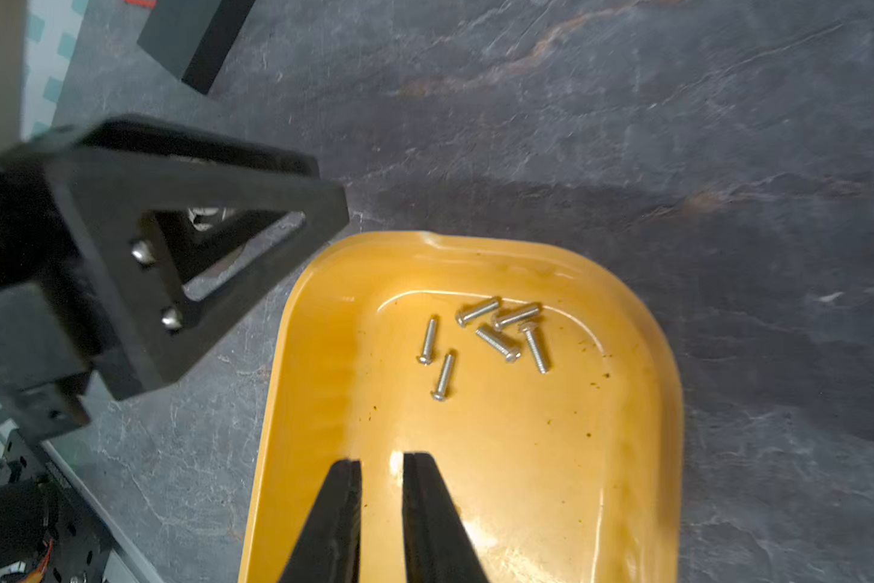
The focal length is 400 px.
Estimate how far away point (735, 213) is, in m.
0.18
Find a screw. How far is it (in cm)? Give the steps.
Position in the image: (508, 350)
Endpoints: (480, 326), (517, 358)
Apparent span = √((517 − 480)² + (358 − 326)²) = 49 px
Real span ≈ 2.4 cm
Distance from the camera = focal length × real span ÷ apparent span = 400 × 2.4 ÷ 49 = 19.6 cm
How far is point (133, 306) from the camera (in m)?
0.11
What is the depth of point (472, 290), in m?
0.22
